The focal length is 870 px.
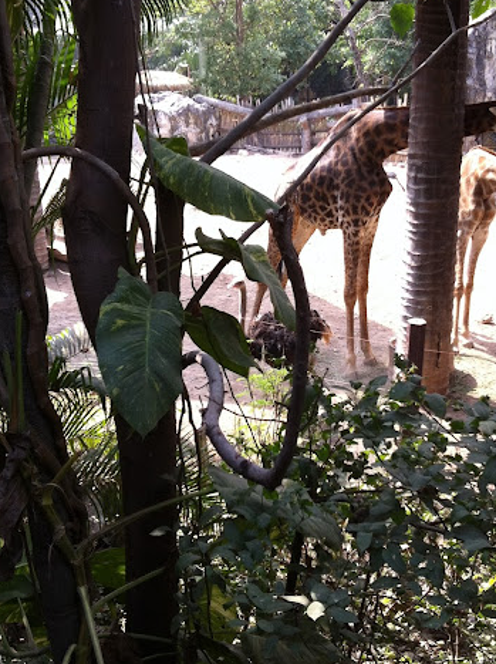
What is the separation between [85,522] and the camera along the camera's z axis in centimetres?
132

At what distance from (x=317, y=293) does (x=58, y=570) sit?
21.2ft

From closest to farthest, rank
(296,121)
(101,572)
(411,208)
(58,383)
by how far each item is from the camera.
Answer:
(101,572) → (58,383) → (411,208) → (296,121)

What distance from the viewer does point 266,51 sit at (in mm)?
16473

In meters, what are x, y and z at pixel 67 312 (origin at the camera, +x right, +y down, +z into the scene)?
(-1.49, -0.16, 7.25)

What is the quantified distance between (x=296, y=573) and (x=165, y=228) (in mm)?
683

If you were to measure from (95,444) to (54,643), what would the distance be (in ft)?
5.64

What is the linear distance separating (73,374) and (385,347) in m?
3.56

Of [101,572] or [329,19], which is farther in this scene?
[329,19]

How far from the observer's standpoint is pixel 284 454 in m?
1.10

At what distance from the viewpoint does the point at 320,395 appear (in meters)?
1.63

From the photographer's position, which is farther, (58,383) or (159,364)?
(58,383)

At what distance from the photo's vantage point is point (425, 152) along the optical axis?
13.9 ft

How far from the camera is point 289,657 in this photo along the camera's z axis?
134 cm

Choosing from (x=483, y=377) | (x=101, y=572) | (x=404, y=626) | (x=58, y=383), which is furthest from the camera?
(x=483, y=377)

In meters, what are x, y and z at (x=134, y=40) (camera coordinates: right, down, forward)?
(-0.18, -0.45, 1.36)

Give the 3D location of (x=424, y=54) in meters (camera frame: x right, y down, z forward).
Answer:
(0.81, -1.28, 3.97)

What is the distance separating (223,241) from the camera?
127 centimetres

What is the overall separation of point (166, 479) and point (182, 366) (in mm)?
293

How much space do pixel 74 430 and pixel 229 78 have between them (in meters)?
14.8

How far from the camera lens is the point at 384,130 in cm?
532

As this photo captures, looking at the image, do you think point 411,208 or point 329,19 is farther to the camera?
point 329,19

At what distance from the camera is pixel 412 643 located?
1795 millimetres
